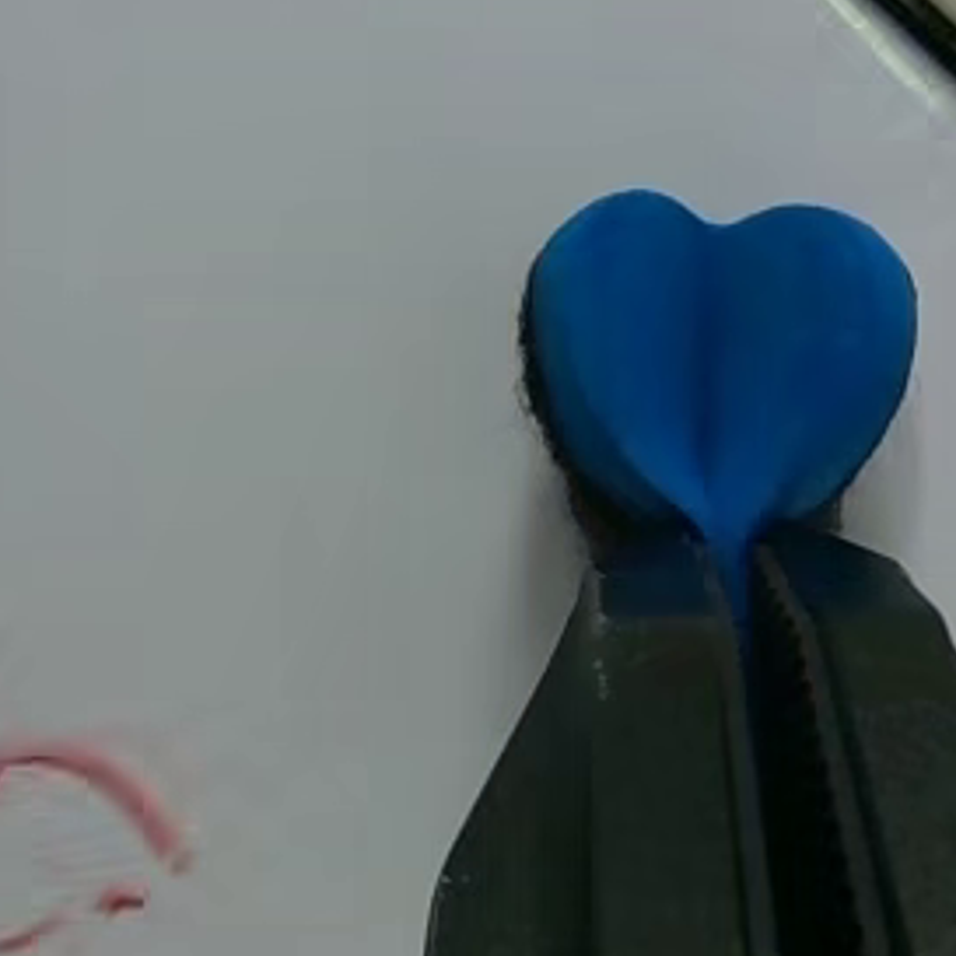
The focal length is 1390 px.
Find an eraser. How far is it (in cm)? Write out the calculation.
Position in the image: (719, 369)
Opposite edges: (564, 220), (860, 467)
Span in the image = sqrt((860 - 564)^2 + (467 - 220)^2) = 386 px
Real span ≈ 2.8 cm
Distance from the camera = focal length * real span / span in the image = 1390 * 2.8 / 386 = 10.1 cm
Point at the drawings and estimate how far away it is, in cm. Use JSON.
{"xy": [5, 870], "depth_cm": 11.7}
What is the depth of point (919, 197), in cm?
11.3
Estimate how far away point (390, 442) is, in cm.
11.5
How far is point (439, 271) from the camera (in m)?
0.116
